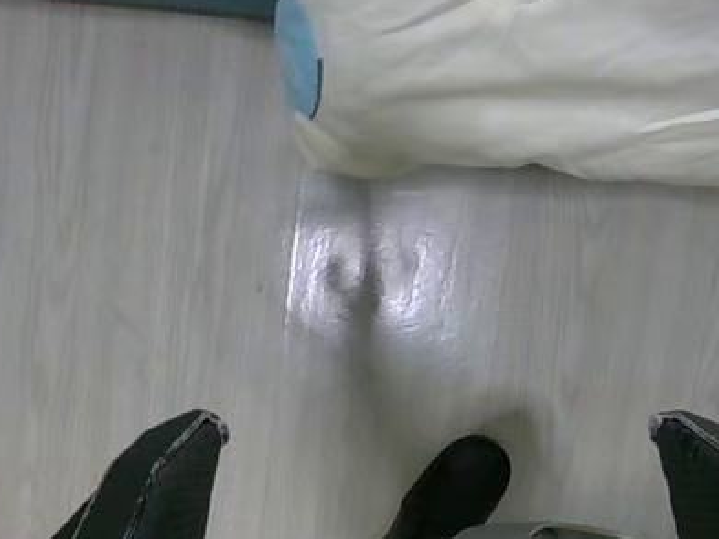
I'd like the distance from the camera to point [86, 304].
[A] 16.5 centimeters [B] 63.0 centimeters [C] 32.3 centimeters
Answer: [B] 63.0 centimeters
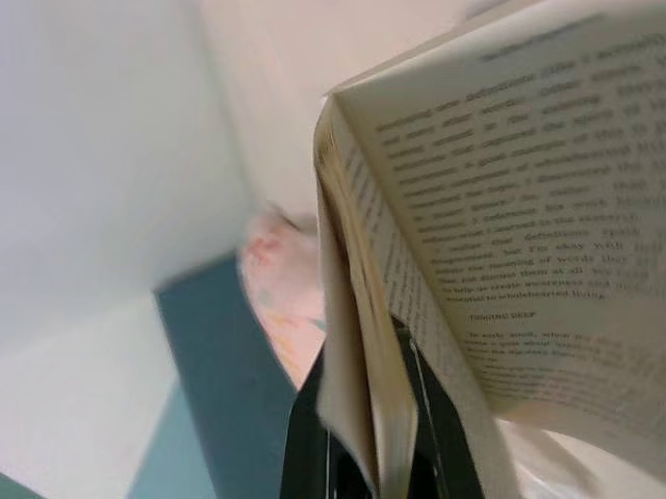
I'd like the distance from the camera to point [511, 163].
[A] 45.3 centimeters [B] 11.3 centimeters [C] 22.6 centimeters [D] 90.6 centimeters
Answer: [B] 11.3 centimeters
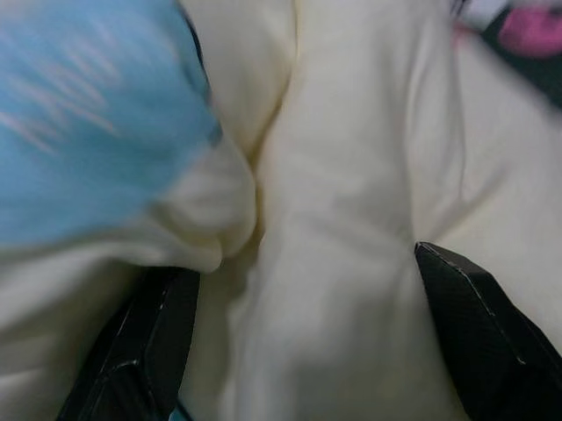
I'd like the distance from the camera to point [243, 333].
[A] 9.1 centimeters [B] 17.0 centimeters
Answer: [A] 9.1 centimeters
